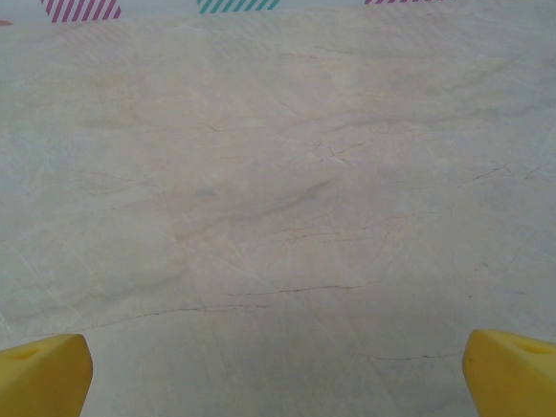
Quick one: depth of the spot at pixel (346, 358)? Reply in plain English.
Roughly 0.160 meters from the viewpoint.
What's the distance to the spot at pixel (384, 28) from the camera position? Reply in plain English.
I'd estimate 0.346 meters.
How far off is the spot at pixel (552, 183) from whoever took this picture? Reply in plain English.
Roughly 0.213 meters from the viewpoint.
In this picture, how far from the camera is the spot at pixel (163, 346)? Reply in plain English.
The camera is 0.168 meters from the spot at pixel (163, 346).
